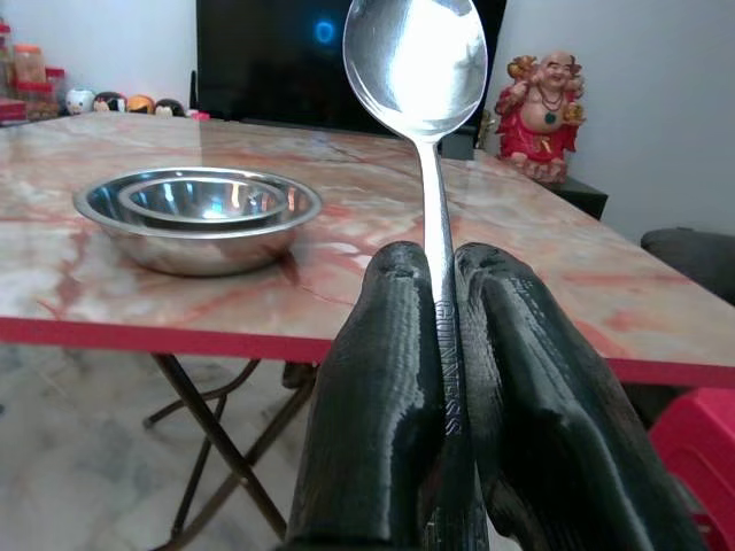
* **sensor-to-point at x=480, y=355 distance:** 0.068 metres
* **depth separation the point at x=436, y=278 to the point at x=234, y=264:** 0.230 metres
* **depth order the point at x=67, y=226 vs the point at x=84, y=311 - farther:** the point at x=67, y=226
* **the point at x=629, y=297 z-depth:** 0.392 metres
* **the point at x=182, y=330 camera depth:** 0.274 metres
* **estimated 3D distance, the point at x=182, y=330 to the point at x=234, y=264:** 0.069 metres
